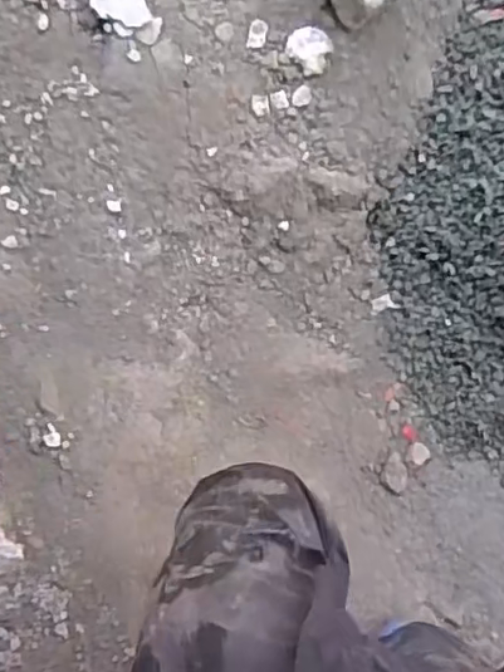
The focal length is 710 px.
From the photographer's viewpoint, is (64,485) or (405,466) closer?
(64,485)

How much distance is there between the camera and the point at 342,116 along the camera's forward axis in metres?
1.427

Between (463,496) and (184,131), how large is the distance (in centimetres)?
89.7

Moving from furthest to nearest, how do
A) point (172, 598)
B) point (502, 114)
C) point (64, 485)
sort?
point (502, 114) > point (64, 485) > point (172, 598)

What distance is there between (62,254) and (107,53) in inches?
14.32

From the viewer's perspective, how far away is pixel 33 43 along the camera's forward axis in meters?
1.337

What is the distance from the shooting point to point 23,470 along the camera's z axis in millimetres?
1255

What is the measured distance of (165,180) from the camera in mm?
1367

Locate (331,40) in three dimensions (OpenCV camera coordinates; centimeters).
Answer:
(15.4, -55.6, 138.4)

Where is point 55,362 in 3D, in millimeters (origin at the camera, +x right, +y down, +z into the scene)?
(-348, 51, 1317)

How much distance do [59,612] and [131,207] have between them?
0.725 meters

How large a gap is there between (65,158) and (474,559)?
109.7 cm

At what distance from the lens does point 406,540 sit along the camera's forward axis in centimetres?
138.6

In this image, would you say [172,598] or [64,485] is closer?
[172,598]

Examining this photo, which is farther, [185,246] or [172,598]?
[185,246]

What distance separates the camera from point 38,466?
1263 mm

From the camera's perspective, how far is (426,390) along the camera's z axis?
1.448 m

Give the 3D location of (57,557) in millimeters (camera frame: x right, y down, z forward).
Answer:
(-332, 383, 1236)

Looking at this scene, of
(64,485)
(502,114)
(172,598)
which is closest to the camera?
(172,598)

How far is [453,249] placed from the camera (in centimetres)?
142.4

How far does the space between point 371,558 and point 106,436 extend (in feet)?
1.858

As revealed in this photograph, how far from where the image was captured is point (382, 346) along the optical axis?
4.816ft

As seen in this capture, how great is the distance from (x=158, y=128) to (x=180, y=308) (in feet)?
1.076
